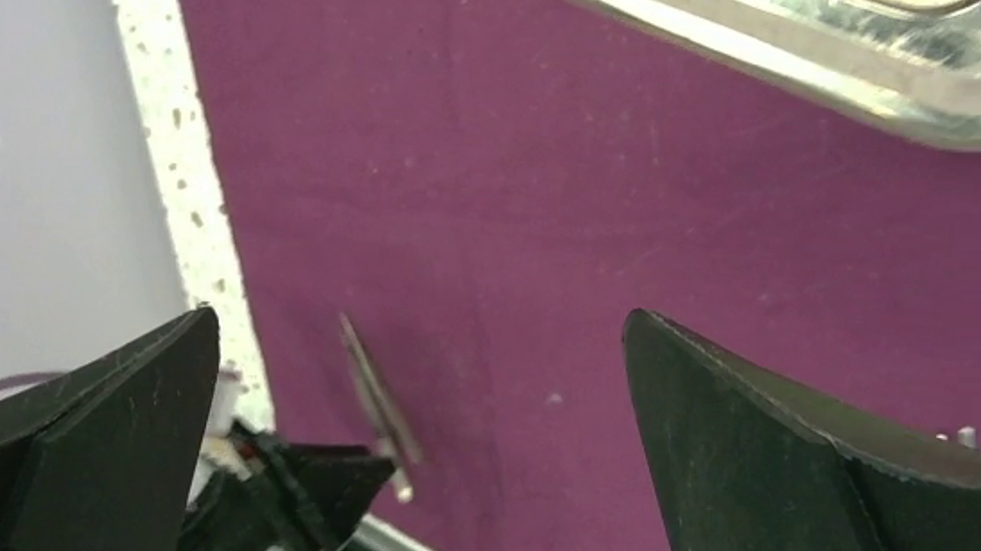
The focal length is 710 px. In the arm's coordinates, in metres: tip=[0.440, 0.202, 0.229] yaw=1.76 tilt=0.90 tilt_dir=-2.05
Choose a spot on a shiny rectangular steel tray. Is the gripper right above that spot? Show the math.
Shiny rectangular steel tray: pixel (892, 52)
Spot straight below the gripper: (785, 144)
Offset right in the picture ≈ 0.031 m
Offset up in the picture ≈ 0.040 m
Picture right, in the arm's axes = (cos(yaw), sin(yaw)) = (cos(1.76), sin(1.76)) = (-0.188, 0.982)
Picture up, in the arm's axes = (-sin(yaw), cos(yaw)) = (-0.982, -0.188)
Move = offset right * picture right + offset up * picture up = 0.031 * (-0.188, 0.982) + 0.040 * (-0.982, -0.188) = (-0.045, 0.023) m
Target = tip + move = (0.440, 0.202) + (-0.045, 0.023) = (0.395, 0.225) m
Length of the move = sqrt((-0.045)^2 + 0.023^2) = 0.051 m
Lined up (within 0.02 m)? 0.051 >= 0.02, so no
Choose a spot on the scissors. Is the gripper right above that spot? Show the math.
Scissors: pixel (399, 446)
Spot straight below the gripper: (785, 144)
Offset right in the picture ≈ -0.249 m
Offset up in the picture ≈ -0.291 m
Picture right, in the arm's axes = (cos(yaw), sin(yaw)) = (cos(1.76), sin(1.76)) = (-0.188, 0.982)
Picture up, in the arm's axes = (-sin(yaw), cos(yaw)) = (-0.982, -0.188)
Move = offset right * picture right + offset up * picture up = -0.249 * (-0.188, 0.982) + (-0.291) * (-0.982, -0.188) = (0.333, -0.190) m
Target = tip + move = (0.440, 0.202) + (0.333, -0.190) = (0.773, 0.012) m
Length of the move = sqrt(0.333^2 + (-0.190)^2) = 0.383 m
Lined up (within 0.02 m)? 0.383 >= 0.02, so no
